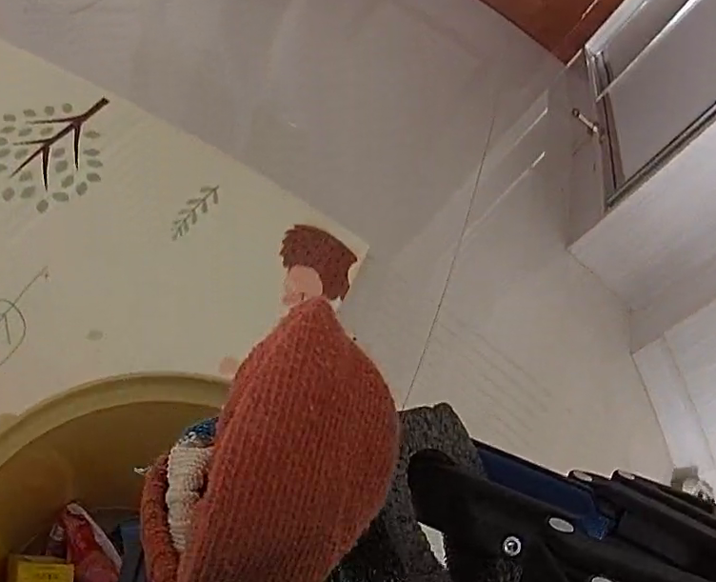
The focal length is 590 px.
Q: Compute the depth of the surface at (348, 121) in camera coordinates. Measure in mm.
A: 1037 mm.
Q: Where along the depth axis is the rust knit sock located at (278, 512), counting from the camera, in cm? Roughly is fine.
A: It's about 7 cm away.
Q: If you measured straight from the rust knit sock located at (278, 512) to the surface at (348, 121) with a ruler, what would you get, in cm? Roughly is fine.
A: It comes to 102 cm.
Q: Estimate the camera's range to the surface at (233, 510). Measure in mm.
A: Depth: 70 mm.
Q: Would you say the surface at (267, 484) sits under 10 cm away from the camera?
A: Yes
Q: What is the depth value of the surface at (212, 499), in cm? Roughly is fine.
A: 7 cm from the camera.
